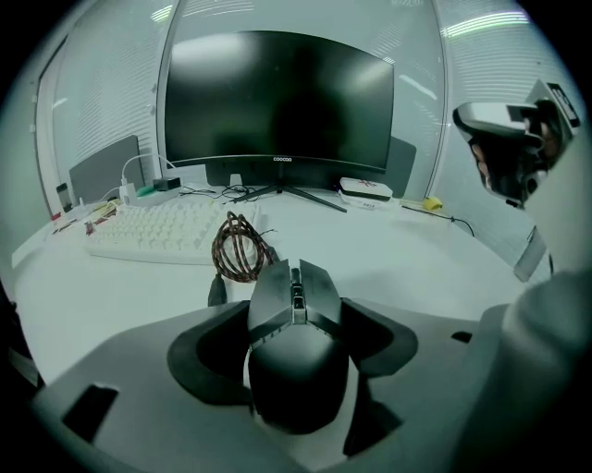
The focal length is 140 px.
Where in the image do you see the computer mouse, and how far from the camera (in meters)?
(296, 360), 0.067 meters

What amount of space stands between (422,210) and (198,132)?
823 mm

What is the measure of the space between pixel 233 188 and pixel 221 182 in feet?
0.18

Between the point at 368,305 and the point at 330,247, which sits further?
the point at 330,247

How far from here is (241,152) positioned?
0.958 feet

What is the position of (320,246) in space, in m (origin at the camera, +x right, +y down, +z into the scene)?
(0.041, 0.019, 0.222)

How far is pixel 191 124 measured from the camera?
0.759 ft

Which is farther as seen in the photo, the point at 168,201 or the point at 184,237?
the point at 168,201

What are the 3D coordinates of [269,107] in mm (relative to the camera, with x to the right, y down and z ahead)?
(-58, -290, 249)

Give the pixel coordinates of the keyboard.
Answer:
[162, 230]

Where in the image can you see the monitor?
[277,103]

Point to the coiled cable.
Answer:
(238, 247)

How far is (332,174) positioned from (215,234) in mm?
409

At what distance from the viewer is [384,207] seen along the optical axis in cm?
37.3

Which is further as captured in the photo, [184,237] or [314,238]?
[314,238]

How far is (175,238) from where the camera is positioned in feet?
0.50

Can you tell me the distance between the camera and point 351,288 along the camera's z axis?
158 millimetres

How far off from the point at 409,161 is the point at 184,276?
77.2 cm

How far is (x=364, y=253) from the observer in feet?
0.71

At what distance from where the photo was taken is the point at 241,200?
0.34 meters

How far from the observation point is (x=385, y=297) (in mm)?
147

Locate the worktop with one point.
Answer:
[103,296]
